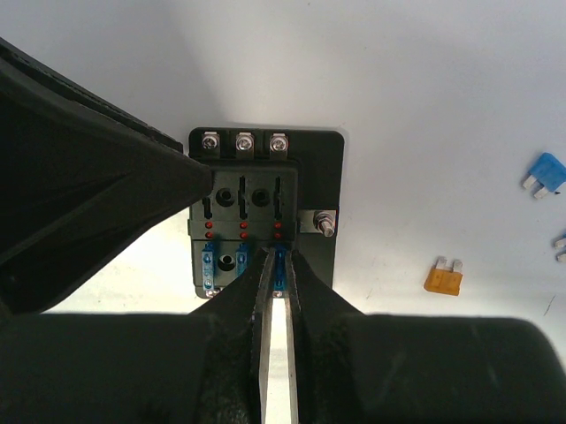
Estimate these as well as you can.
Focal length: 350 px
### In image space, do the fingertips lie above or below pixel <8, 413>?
In the camera image, the fingertips are above pixel <8, 413>.

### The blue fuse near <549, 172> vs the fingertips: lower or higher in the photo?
The blue fuse near <549, 172> is higher in the photo.

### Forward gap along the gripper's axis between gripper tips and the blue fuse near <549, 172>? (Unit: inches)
Around 1.8 in forward.

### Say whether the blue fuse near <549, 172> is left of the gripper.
no

